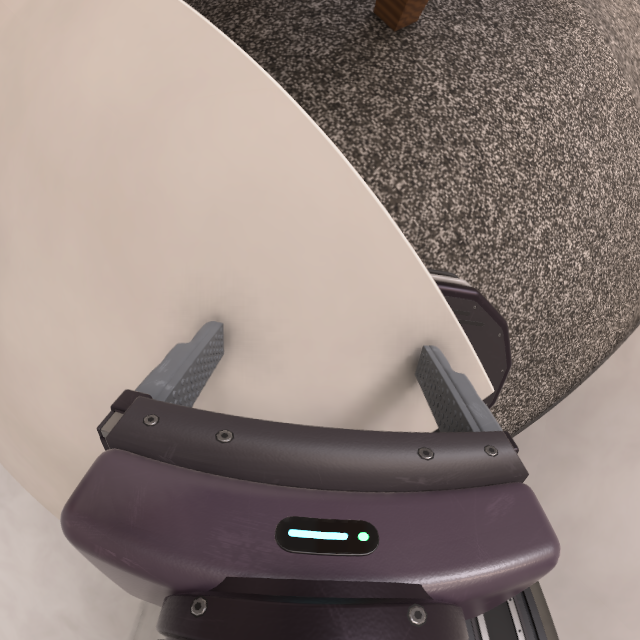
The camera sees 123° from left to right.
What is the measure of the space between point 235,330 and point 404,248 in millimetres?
102

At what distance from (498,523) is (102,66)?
0.268 meters

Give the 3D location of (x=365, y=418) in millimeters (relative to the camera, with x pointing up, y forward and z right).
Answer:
(-64, 186, 30)

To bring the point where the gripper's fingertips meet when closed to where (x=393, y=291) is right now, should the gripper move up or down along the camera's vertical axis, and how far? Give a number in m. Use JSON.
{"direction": "up", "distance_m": 0.032}

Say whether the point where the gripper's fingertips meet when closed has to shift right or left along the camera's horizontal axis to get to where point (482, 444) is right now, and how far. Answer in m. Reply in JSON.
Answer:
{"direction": "right", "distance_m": 0.044}

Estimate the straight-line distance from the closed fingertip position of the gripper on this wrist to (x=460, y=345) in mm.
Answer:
83

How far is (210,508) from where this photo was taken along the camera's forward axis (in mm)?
46

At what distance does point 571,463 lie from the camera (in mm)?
775

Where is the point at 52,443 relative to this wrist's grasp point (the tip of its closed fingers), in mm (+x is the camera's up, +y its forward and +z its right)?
(-128, 64, -314)

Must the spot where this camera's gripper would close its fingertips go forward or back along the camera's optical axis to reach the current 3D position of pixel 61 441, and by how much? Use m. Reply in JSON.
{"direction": "forward", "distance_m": 0.059}

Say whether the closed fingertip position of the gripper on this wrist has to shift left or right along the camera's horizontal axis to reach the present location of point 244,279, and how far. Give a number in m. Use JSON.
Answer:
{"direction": "left", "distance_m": 0.041}

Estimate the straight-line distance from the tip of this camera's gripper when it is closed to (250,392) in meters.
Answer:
0.056

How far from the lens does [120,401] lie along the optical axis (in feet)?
0.266

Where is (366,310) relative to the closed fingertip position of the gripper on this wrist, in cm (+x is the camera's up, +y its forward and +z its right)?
(2.2, -0.6, 2.3)

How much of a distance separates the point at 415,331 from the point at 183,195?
0.479 ft

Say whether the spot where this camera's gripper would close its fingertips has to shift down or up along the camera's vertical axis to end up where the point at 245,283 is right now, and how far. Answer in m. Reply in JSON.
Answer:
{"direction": "up", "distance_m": 0.036}

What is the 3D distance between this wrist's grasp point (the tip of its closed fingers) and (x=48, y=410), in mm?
291

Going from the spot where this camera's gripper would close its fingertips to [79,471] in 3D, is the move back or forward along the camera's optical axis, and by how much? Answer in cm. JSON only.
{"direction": "forward", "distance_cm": 7.8}

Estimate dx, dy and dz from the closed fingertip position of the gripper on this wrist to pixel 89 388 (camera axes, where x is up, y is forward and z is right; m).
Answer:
(-0.039, 0.024, -0.189)

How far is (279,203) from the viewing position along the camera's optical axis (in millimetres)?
137
